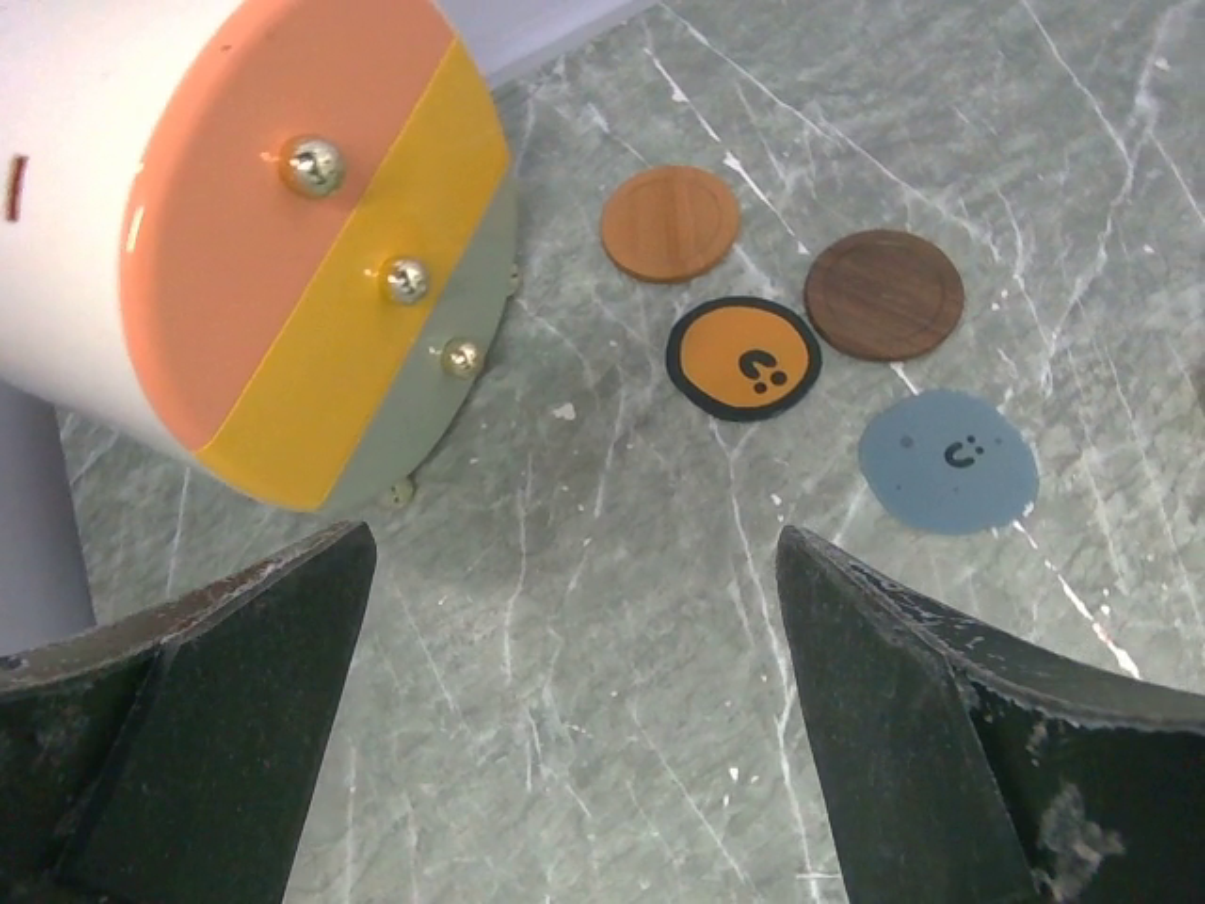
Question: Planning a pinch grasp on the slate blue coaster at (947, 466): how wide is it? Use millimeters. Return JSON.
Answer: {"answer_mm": 85}

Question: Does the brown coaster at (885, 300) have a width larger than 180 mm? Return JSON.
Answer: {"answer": false}

